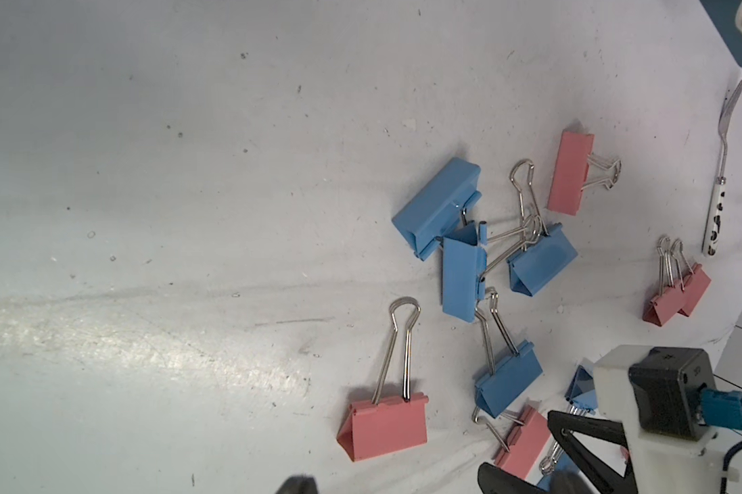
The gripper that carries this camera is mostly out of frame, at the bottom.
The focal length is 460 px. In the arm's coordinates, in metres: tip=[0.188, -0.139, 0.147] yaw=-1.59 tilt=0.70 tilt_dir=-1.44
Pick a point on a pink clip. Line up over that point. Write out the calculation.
Pink clip: pixel (576, 157)
Going straight down, the gripper lands at: (218, 271)
Error right in the picture ≈ 0.226 m
Error up in the picture ≈ 0.015 m
Picture right, in the arm's axes = (cos(yaw), sin(yaw)) = (cos(-1.59), sin(-1.59)) = (-0.019, -1.000)
Picture up, in the arm's axes = (-sin(yaw), cos(yaw)) = (1.000, -0.019)
Move = error right * picture right + error up * picture up = 0.226 * (-0.019, -1.000) + 0.015 * (1.000, -0.019) = (0.011, -0.226) m
New position = tip + move = (0.188, -0.139) + (0.011, -0.226) = (0.199, -0.365) m
Length of the move = sqrt(0.011^2 + (-0.226)^2) = 0.226 m
Lined up before the move (within 0.02 m)? 0.226 >= 0.02, so no
